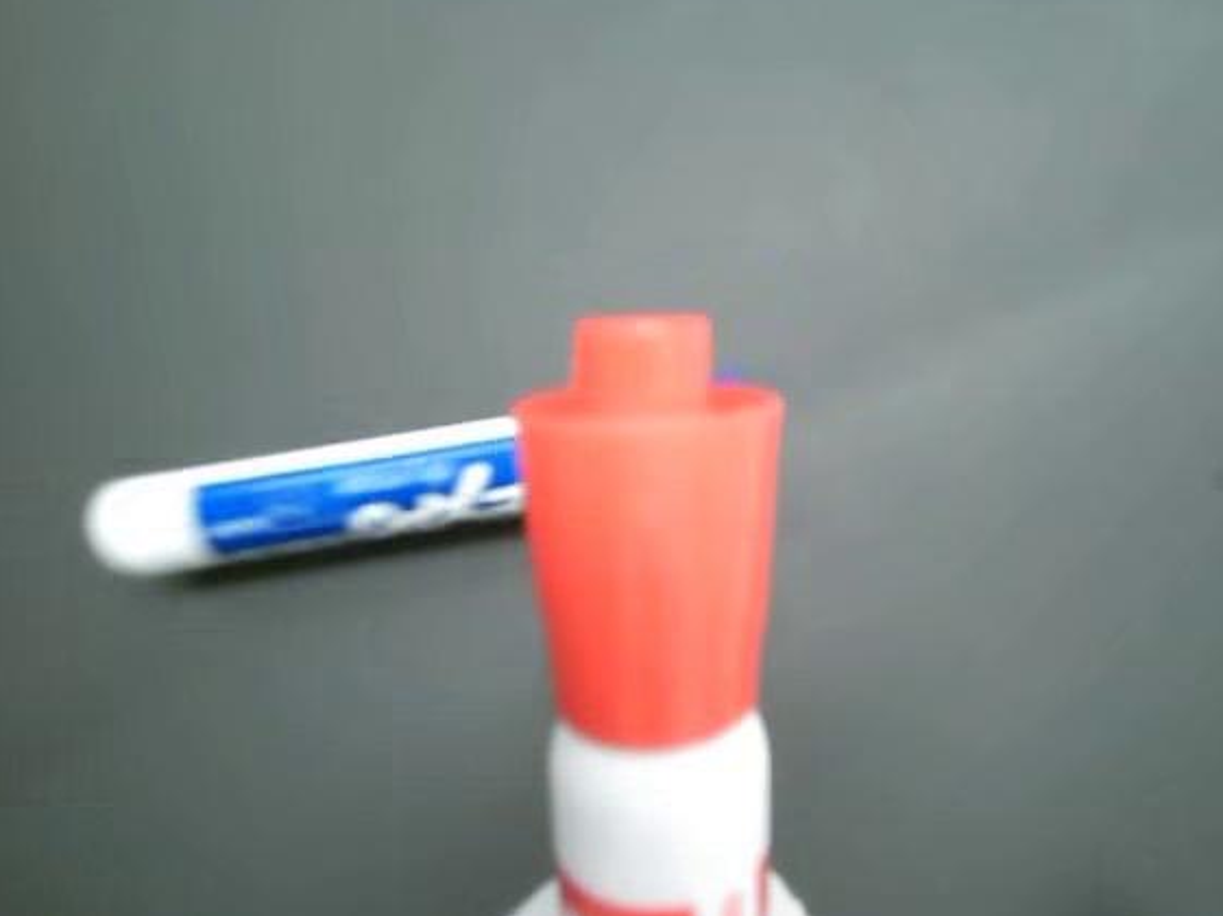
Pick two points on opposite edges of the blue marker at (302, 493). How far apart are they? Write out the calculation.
True size ≈ 1.8 cm
Opposite edges: (295, 449), (311, 550)
Size in the image = √((311 − 295)² + (550 − 449)²) = 102 px
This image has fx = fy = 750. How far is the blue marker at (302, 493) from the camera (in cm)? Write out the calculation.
Distance = focal length × true size / size in the image = 750 × 1.8 / 102 = 13.2 cm
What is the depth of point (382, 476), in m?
0.125
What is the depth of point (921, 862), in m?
0.137
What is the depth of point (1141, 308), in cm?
12.7
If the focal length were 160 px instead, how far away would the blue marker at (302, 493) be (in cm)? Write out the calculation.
Distance = focal length × true size / size in the image = 160 × 1.8 / 102 = 2.8 cm
